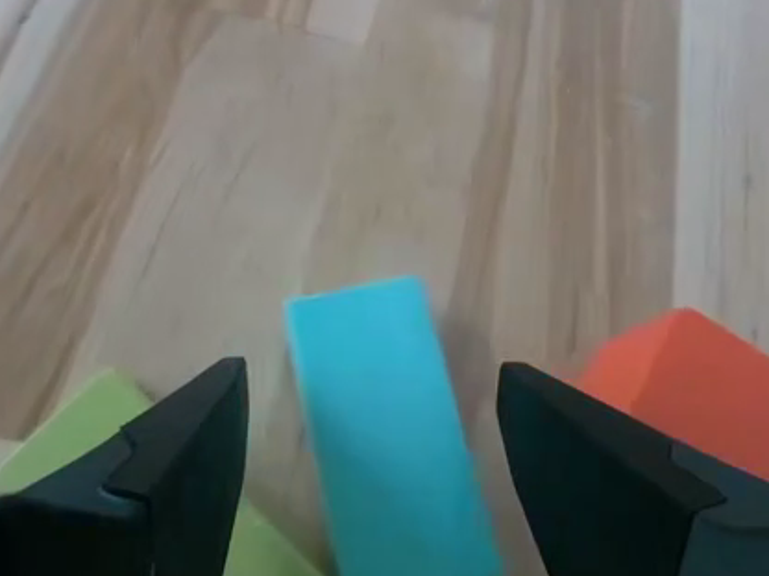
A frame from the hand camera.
<question>If the blue block @ column 400, row 488 were pushed straight toward the red block @ column 688, row 377, which way would it move from the camera's view, right or left?</question>
<answer>right</answer>
<question>Gripper yanks the red block @ column 688, row 377 sideways, camera view: which way does it go, left or right?</question>
<answer>left</answer>
<question>If a scanner read this picture from top to bottom, which of the red block @ column 688, row 377 or the blue block @ column 400, row 488 would get scanned last?</question>
<answer>the blue block</answer>
<question>In a NumPy image array indexed as img[row, col] with row 0 at the top, is the row index of the red block @ column 688, row 377 smaller than that of the blue block @ column 400, row 488?</question>
<answer>yes</answer>
